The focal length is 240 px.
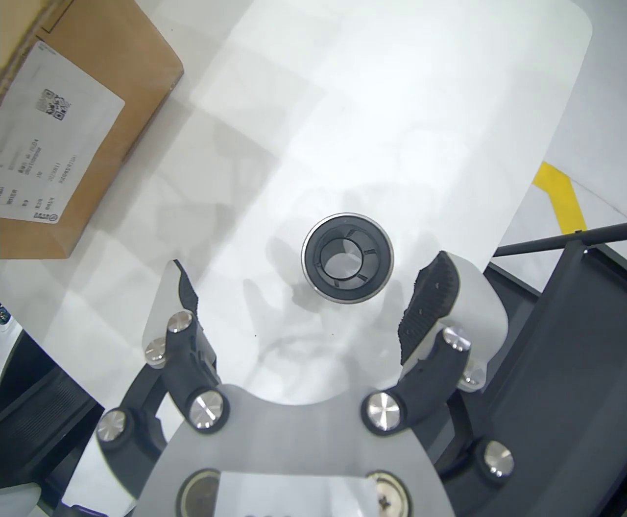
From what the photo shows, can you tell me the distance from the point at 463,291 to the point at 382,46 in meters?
0.235

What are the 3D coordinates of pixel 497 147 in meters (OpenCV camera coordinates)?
(0.160, -0.088, 0.184)

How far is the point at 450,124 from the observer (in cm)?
18.9

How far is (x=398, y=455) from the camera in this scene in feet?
0.160

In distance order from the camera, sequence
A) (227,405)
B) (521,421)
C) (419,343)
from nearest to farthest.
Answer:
(227,405) → (419,343) → (521,421)

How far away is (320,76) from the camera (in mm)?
205

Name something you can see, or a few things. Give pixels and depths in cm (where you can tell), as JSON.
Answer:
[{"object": "black metal rack", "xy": [564, 341]}, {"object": "white desk", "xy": [392, 97], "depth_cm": 19.6}, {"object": "black ribbed plastic core", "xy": [346, 265]}]

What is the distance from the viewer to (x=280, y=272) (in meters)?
0.205

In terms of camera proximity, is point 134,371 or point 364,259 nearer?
point 364,259

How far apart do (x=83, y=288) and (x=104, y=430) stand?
0.802 feet

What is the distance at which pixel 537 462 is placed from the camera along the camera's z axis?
0.334 metres

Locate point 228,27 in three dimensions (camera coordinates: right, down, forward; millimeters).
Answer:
(-78, -225, 218)

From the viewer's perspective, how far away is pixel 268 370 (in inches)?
8.05

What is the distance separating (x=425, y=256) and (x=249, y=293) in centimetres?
15.4

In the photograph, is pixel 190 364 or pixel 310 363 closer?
pixel 190 364

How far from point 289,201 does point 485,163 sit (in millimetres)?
169

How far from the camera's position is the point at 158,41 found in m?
0.184

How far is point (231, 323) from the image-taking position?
210 millimetres
